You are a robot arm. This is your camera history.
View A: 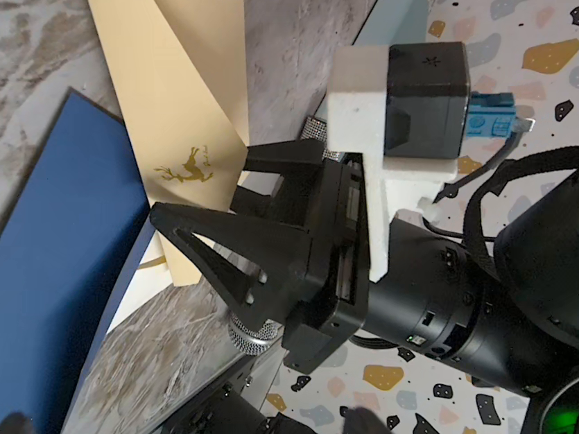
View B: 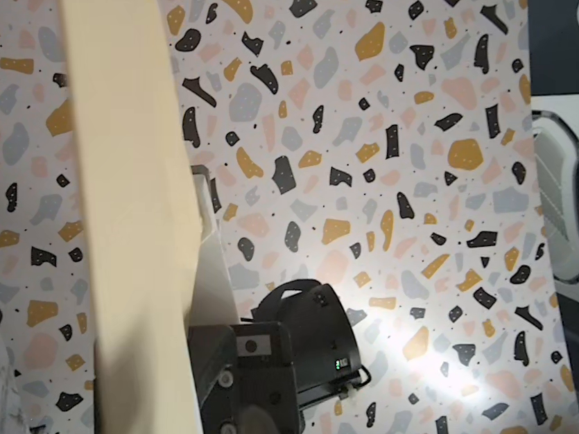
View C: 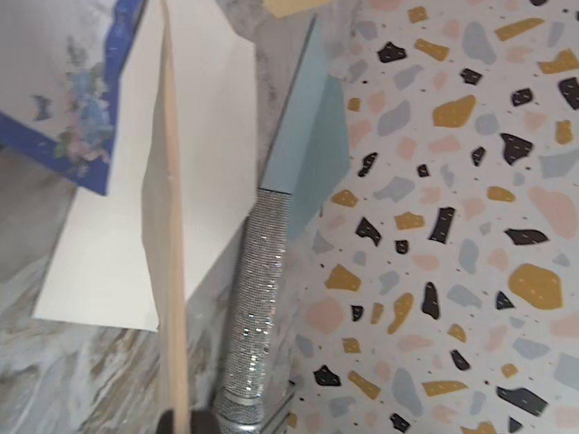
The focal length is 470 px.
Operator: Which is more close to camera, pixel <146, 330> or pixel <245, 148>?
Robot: Pixel <146, 330>
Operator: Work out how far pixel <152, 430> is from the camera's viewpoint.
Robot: 14.6 inches
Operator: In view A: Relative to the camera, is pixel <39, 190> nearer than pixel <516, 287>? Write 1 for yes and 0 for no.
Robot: 1
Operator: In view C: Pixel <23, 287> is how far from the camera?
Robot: 8.2 inches
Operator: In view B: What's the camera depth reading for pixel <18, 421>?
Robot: 24.8 inches
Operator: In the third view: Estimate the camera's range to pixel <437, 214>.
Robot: 30.0 inches
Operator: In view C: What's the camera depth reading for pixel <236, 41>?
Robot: 14.2 inches
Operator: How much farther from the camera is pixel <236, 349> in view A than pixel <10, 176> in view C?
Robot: 15.5 inches
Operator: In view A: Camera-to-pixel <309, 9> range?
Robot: 13.5 inches
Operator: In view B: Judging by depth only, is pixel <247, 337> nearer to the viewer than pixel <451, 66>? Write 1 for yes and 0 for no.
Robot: 1
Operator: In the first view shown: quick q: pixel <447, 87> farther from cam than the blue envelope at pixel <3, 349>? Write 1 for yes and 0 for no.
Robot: 0
